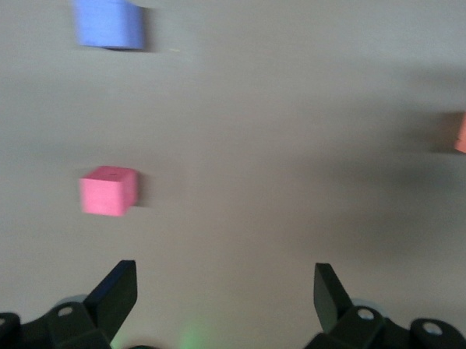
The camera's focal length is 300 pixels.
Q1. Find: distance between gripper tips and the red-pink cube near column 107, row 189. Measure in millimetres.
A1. About 358 millimetres.

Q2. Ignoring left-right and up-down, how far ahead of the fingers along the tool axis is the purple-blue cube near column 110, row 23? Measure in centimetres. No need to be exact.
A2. About 24 centimetres.

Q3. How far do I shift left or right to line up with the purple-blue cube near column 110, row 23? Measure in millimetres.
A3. Left 163 millimetres.

